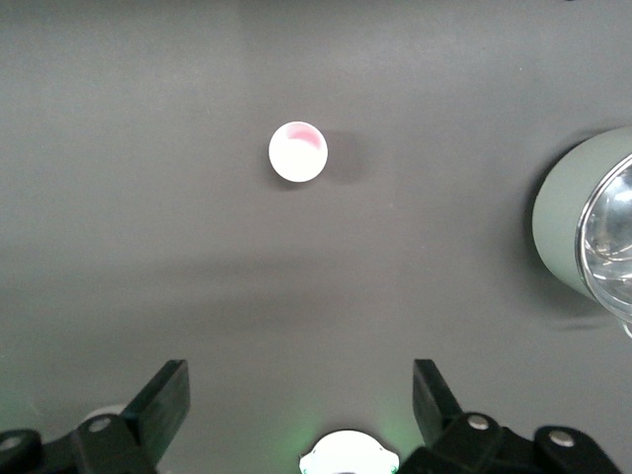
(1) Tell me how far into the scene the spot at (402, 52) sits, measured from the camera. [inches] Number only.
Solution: 21.0
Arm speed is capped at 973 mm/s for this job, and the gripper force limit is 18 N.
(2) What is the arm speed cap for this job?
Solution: The arm speed is capped at 973 mm/s.
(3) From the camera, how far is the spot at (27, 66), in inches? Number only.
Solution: 22.1
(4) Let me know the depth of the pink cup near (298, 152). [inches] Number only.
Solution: 21.3
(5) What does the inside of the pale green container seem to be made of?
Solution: It looks like shiny metal, possibly stainless steel.
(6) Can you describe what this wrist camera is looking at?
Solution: The camera looks down at a plain grey surface with a small round white and pink object near the upper middle and a pale green, pot-like container with a shiny metallic inside cut off at the right edge. Two black gripper fingers reach in from the bottom corners, with a bright white rounded shape between them at the bottom edge.
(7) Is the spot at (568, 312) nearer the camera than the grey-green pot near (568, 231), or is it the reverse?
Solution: grey-green pot near (568, 231)
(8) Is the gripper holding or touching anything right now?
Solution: Nothing that can be seen.
